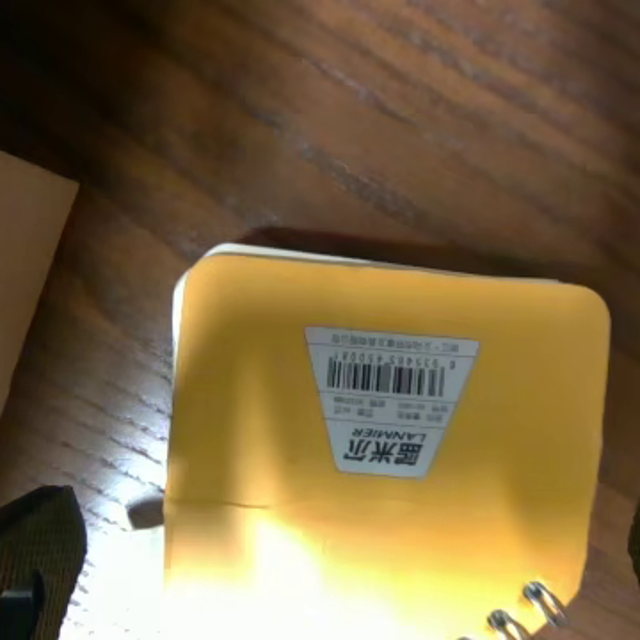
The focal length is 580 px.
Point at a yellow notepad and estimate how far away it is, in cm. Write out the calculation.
Pixel: (388, 388)
Edges: (172, 438), (598, 457)
Apparent size = √((598 - 172)² + (457 - 438)²) = 426 px
Real size ≈ 7.9 cm
Distance = focal length × real size / apparent size = 580 × 7.9 / 426 = 10.8 cm
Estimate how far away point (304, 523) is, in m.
0.11
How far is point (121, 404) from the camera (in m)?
0.12
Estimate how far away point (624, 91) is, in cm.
12.0
